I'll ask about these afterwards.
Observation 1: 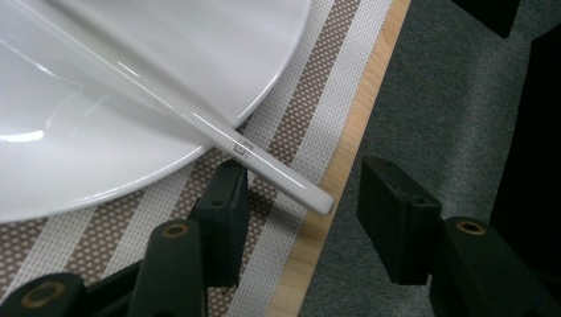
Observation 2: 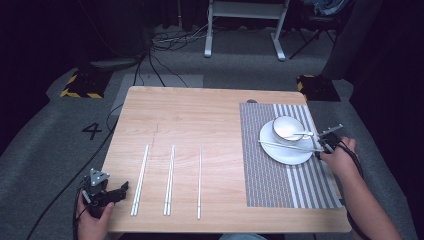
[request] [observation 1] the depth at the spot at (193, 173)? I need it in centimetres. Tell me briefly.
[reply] 10.8 cm, roughly.
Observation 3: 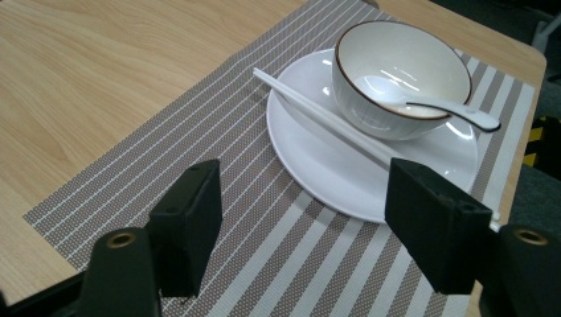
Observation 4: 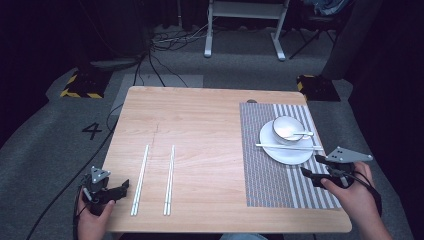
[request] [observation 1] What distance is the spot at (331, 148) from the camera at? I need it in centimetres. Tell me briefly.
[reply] About 12.3 cm.
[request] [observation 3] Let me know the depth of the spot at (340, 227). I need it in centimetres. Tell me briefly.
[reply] 23.4 cm.
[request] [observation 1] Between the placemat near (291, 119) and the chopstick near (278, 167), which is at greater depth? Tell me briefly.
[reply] The placemat is more distant.
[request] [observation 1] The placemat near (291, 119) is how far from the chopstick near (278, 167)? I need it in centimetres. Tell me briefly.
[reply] Somewhere around 4.2 cm.
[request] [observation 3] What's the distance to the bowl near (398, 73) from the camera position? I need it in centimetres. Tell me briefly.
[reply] The bowl near (398, 73) sits about 28.1 cm away.
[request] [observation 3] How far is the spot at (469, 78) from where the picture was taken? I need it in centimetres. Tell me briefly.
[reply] I'd estimate 23.7 cm.
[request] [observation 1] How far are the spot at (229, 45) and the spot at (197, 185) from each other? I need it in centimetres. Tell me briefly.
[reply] My estimate is 5.3 cm.
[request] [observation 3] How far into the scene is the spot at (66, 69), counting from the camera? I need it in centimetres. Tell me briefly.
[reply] About 28.5 cm from the camera.
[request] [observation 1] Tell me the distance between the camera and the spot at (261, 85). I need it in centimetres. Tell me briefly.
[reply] The spot at (261, 85) sits about 10.0 cm away.
